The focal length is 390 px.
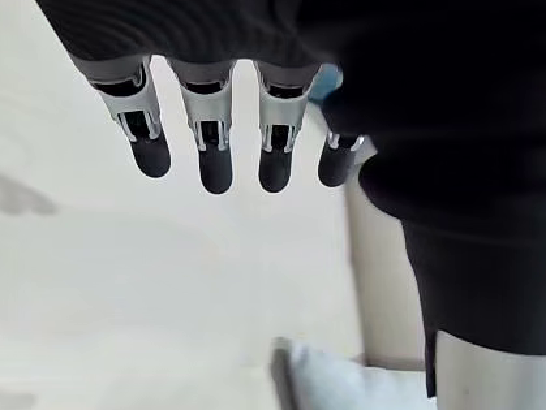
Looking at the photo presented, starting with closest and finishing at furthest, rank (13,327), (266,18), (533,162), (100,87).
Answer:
(533,162) < (266,18) < (100,87) < (13,327)

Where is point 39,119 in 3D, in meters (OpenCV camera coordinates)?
(-0.166, -0.060, 0.299)

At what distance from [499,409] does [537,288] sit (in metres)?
0.030

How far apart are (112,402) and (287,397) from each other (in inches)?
8.06

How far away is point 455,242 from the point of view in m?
0.065

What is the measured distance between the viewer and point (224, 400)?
14.68 inches

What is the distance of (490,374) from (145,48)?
0.334 feet

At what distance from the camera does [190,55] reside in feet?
0.318

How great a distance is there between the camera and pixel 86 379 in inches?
10.59

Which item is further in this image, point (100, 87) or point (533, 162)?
point (100, 87)

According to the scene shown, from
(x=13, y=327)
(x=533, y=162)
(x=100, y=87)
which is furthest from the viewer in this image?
(x=13, y=327)

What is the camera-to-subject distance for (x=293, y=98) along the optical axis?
153 millimetres

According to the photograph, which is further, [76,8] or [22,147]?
[22,147]

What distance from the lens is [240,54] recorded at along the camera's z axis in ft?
0.318

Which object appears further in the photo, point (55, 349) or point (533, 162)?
point (55, 349)

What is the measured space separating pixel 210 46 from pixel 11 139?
0.807ft

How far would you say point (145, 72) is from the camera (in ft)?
0.411

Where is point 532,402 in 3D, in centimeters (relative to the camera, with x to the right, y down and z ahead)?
(5.0, 3.8, 7.0)

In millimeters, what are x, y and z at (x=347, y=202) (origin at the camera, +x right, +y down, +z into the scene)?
(137, -4, 722)

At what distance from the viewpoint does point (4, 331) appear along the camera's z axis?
0.783 ft

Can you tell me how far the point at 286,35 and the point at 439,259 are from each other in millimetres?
52

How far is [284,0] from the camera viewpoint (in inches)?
2.67

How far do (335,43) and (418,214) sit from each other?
1.25 inches
